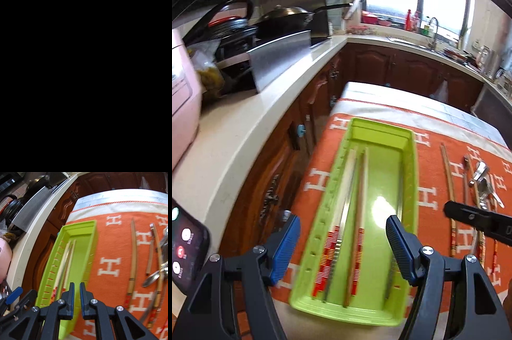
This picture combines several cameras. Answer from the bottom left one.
> What's the depth to the lime green tray at 90,244? No need to be exact. Answer in a sentence.
The depth at the lime green tray at 90,244 is 18cm.
> 8.3cm: is the point at 128,247 farther than that from the camera?
yes
> Measure the lime green tray at 90,244 to the point at 132,301, straight line. No need to be exact. Answer in a sentence.
distance from the lime green tray at 90,244 to the point at 132,301 is roughly 15cm
> What is the Euclidean distance between the point at 128,247 and the point at 129,296? No need to be exact. Answer in a sentence.
The vector from the point at 128,247 to the point at 129,296 has a length of 11cm.
> camera to the point at 129,288 longer than camera to the point at 112,215?
no
